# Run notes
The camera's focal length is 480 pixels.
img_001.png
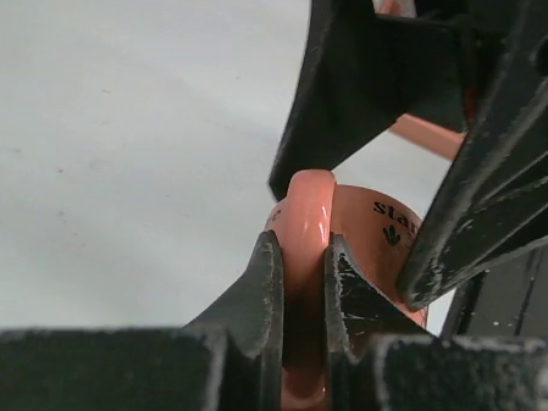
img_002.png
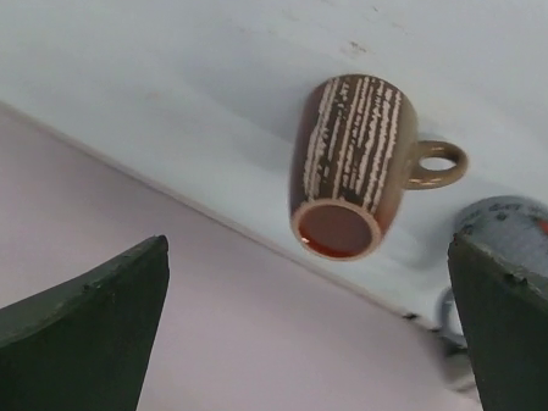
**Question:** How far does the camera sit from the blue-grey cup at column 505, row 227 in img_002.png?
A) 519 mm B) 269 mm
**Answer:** B) 269 mm

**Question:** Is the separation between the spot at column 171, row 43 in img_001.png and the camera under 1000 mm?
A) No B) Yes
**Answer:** B) Yes

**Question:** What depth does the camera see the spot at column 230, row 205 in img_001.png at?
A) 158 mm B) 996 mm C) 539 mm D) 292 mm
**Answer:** C) 539 mm

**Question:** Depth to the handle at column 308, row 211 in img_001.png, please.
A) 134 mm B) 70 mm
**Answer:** A) 134 mm

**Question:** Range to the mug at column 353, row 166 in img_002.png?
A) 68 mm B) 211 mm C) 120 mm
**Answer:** B) 211 mm

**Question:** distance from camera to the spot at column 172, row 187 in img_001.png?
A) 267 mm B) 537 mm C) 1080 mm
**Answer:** B) 537 mm

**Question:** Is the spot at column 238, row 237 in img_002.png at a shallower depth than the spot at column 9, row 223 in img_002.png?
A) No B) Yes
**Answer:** A) No

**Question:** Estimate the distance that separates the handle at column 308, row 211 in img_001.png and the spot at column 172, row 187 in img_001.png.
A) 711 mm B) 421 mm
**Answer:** B) 421 mm

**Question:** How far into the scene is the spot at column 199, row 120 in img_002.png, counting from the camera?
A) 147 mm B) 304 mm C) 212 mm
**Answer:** B) 304 mm

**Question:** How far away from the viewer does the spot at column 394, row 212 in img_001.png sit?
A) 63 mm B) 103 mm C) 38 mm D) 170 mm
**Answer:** D) 170 mm

